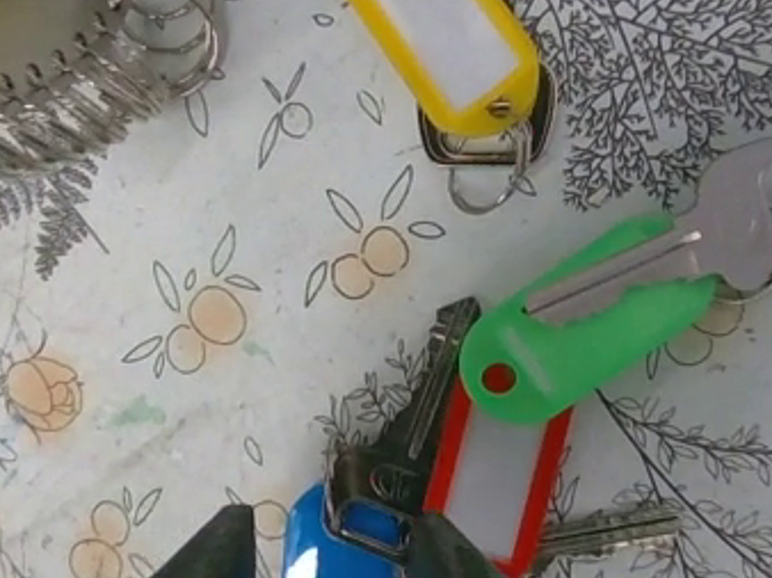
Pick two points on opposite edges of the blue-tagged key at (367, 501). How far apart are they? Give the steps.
Real span ≈ 2.2 cm
Edges: (312, 487), (418, 514)
Span in pixels = √((418 - 312)² + (514 - 487)²) = 109 px
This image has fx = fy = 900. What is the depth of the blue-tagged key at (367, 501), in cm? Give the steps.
Depth = focal length × real span / span in pixels = 900 × 2.2 / 109 = 18.2 cm
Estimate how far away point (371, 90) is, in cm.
17.0
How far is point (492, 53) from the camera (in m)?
0.157
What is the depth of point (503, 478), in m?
0.168
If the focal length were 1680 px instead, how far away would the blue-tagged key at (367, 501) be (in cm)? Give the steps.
Depth = focal length × real span / span in pixels = 1680 × 2.2 / 109 = 33.9 cm
